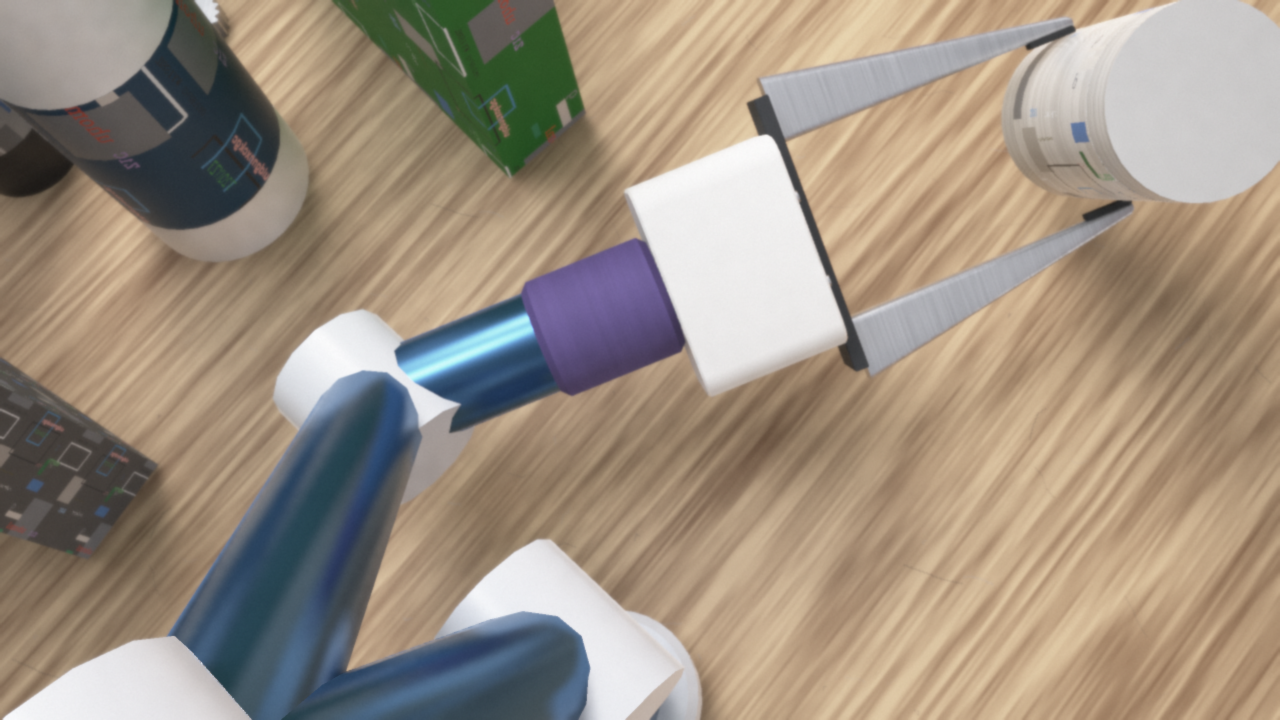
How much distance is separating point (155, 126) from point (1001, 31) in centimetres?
34.7

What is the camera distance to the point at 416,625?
56.7cm

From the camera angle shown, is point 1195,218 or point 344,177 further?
point 344,177

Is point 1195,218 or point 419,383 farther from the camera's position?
point 1195,218

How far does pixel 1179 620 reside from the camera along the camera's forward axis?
1.749 feet

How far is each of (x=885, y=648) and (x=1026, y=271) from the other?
17.6 centimetres

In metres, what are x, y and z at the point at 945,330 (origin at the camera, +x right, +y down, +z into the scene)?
(0.121, -0.012, 0.491)

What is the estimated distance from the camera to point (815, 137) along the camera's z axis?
2.046 ft

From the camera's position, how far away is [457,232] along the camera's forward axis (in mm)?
628

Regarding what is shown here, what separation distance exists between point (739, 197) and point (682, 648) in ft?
0.634

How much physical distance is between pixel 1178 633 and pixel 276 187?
46.6cm

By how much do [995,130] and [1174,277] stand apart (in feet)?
0.365

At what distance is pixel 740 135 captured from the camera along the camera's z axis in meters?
0.628

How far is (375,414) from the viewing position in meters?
0.418

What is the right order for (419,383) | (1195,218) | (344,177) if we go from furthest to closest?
(344,177) > (1195,218) > (419,383)

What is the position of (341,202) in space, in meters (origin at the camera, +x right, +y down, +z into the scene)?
(-0.155, -0.082, 0.640)

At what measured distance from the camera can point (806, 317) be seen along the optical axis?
465mm

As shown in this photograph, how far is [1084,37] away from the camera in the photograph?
45.6 cm

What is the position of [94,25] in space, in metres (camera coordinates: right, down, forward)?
(-0.203, -0.125, 0.461)

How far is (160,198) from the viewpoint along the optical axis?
1.859 ft

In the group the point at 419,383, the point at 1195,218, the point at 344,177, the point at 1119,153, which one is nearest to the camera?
the point at 1119,153

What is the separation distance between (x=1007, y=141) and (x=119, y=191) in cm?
39.2
